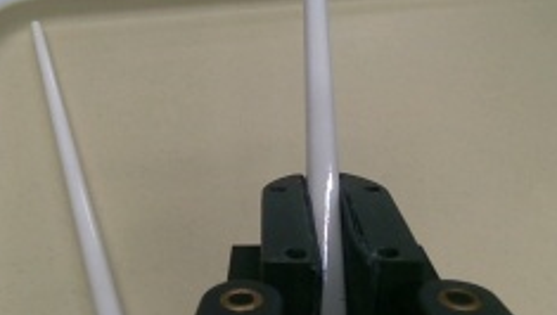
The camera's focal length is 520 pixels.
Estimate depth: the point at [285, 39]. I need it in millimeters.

Depth: 235 mm.

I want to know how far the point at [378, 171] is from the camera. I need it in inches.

7 in, roughly.

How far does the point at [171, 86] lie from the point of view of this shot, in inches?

I'd say 8 in.

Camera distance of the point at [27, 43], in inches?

Depth: 8 in.

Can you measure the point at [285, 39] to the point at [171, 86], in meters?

It comes to 0.06 m.

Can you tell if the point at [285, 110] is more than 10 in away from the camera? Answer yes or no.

no

